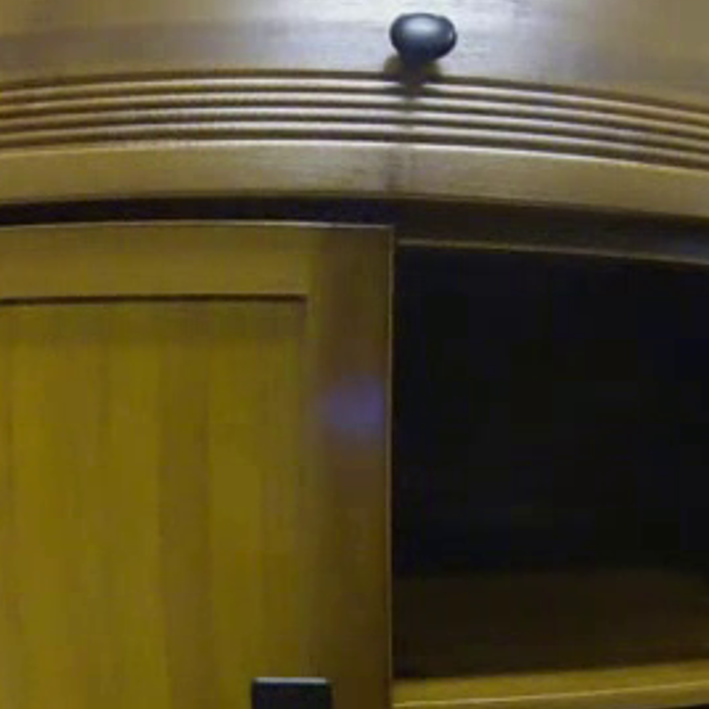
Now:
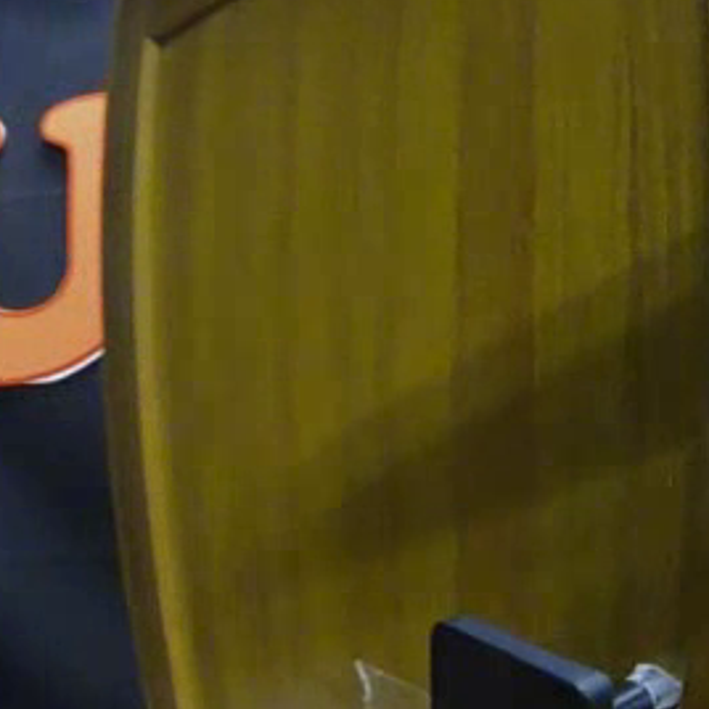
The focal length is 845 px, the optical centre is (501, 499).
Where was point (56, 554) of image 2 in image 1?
out of view
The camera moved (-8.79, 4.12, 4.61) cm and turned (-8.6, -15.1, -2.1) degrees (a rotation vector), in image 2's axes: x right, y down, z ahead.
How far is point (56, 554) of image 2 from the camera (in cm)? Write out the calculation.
Same point in image 1: out of view, so can't triangulate
Depth ~ 69.4 cm
